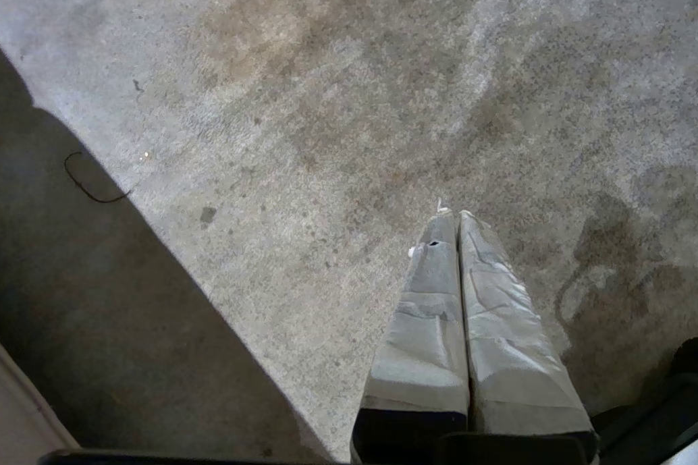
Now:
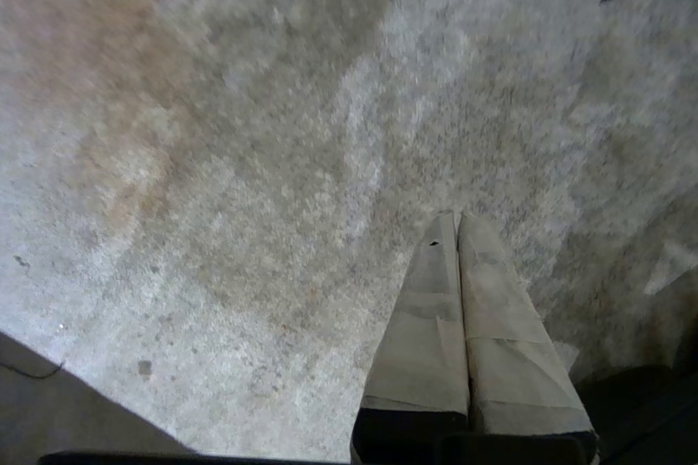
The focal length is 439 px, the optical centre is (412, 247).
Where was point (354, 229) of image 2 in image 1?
[450, 127]
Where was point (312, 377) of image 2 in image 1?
[367, 261]
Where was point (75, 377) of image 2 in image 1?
[136, 209]
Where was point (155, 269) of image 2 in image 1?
[258, 121]
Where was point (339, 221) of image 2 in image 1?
[438, 117]
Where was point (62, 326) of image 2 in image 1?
[147, 155]
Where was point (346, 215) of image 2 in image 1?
[446, 113]
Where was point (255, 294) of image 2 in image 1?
[341, 165]
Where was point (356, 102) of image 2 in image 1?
[482, 22]
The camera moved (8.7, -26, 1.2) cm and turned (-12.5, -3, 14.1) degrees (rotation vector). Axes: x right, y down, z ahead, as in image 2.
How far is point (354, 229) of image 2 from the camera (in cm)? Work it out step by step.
Match in image 1: (450, 127)
Lens distortion: small
With the camera's turn undone = (450, 127) rotated by (12.5, 3, -14.1) degrees = (432, 6)
Parallax in y = 6 - 229 = -223 px
Pixels from centre = 6 - 247 = -241 px
Depth = (focal length · move down - pixels from centre · move ahead) / parallax = (439 · (-26) - (-241) · 1.2) / (-223) = (-11414 - (-289.2)) / (-223) = -11124.8 / (-223) = 49.9 cm
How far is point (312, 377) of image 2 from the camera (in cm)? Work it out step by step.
Match in image 1: (367, 261)
Lens distortion: small
With the camera's turn undone = (367, 261) rotated by (12.5, 3, -14.1) degrees = (382, 173)
Parallax in y = 173 - 377 = -204 px
Pixels from centre = 173 - 247 = -74 px
Depth = (focal length · move down - pixels from centre · move ahead) / parallax = (439 · (-26) - (-74) · 1.2) / (-204) = (-11414 - (-88.8)) / (-204) = -11325.2 / (-204) = 55.5 cm
